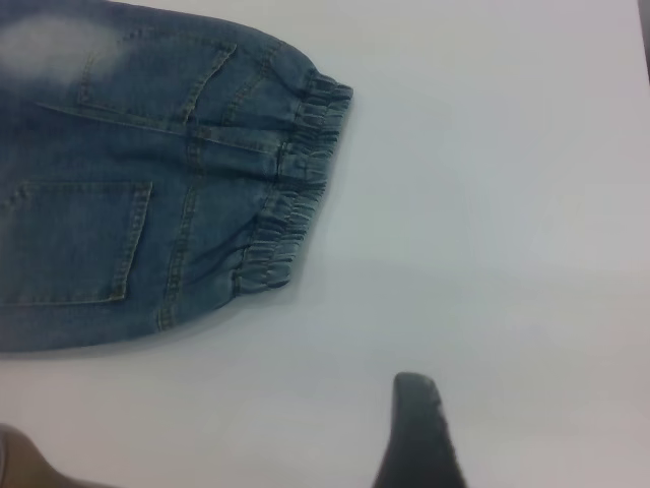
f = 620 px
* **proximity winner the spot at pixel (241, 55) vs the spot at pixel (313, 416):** The spot at pixel (313, 416)
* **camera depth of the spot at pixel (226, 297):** 451 mm
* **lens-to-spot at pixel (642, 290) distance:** 437 mm
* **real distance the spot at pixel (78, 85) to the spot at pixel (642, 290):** 499 mm
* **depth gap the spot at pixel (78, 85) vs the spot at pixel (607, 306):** 138 mm
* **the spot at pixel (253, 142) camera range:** 524 mm
